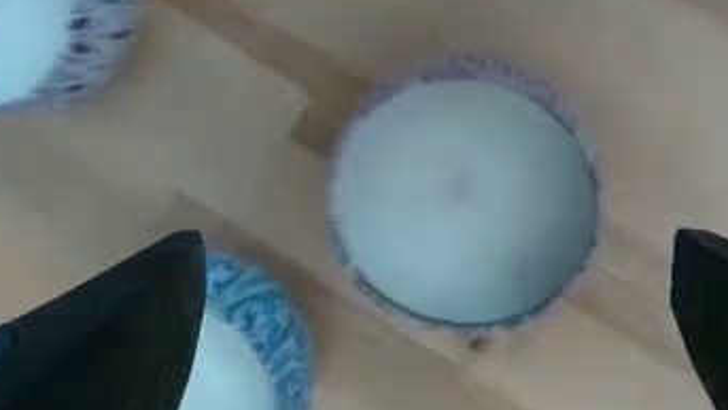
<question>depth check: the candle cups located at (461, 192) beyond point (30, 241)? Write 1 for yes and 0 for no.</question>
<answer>0</answer>
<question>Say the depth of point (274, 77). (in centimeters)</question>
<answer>It's about 18.3 centimeters away.</answer>
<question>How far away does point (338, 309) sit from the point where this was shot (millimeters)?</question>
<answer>I'd estimate 198 millimeters.</answer>
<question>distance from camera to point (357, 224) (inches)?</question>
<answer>Estimated at 6.1 inches.</answer>
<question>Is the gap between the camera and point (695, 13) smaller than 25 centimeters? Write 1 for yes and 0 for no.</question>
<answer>1</answer>
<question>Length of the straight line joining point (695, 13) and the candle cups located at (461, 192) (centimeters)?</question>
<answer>Best guess: 7.2 centimeters.</answer>
